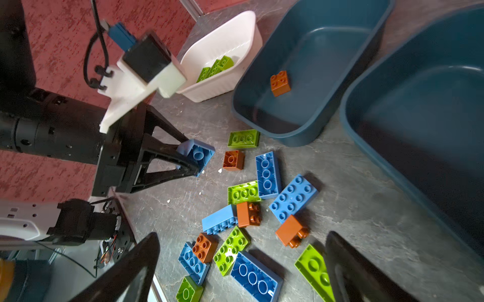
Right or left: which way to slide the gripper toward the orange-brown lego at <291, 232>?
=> right
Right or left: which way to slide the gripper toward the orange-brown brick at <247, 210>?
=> right
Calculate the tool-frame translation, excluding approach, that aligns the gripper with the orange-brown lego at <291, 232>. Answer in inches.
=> 2.6 inches to the right and 3.6 inches down
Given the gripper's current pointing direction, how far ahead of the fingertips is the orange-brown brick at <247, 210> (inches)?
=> 4.8 inches
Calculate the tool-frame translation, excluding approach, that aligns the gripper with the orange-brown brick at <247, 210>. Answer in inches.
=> 0.6 inches to the right and 4.0 inches down
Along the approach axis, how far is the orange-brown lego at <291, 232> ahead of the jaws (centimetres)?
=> 7.8 centimetres
